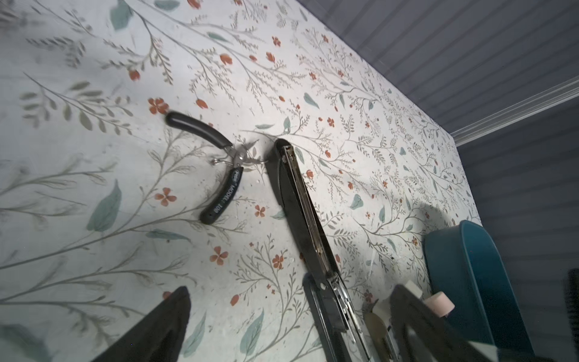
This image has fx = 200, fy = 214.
The approach-axis offset between the TCP and the pliers near (179, 121) is 4.8 inches.
The straight-line distance between the gripper tips and the blue tub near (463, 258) is 13.1 inches.
The left-right offset of the pliers near (179, 121) with respect to the end effector is 3.7 inches left.
